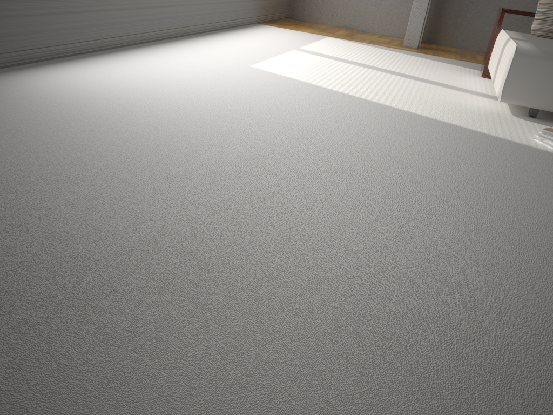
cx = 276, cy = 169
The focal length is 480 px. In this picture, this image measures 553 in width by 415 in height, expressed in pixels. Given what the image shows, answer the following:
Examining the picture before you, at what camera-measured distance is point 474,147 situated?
9.34 ft

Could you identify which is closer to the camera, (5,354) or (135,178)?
(5,354)

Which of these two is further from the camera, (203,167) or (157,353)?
(203,167)

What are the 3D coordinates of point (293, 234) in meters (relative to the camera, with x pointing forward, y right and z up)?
(1.66, 0.06, -0.23)

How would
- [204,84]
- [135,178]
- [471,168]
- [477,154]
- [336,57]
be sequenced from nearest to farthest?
[135,178] < [471,168] < [477,154] < [204,84] < [336,57]

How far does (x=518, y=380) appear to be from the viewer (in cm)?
117

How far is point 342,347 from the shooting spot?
3.92 feet

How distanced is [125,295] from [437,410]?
812 mm

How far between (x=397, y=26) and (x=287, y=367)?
722 cm

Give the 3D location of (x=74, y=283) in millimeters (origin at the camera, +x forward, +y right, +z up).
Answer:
(1286, -543, -307)

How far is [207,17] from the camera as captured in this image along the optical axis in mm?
5434

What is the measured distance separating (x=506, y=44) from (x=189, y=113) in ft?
9.34

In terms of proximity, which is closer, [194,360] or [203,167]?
[194,360]

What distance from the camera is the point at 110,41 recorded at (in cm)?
399

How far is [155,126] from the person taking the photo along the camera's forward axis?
2.47 metres

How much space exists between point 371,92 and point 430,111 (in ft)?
1.73

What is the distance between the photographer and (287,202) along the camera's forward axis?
1.88 metres

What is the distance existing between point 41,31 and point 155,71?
0.80 metres

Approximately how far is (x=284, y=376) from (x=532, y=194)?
5.71 ft

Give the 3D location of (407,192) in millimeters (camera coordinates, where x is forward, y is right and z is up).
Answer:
(2122, 584, -101)

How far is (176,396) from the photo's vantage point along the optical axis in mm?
1005

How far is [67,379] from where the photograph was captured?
1.01 metres

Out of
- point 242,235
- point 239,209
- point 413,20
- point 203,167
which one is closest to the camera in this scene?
point 242,235
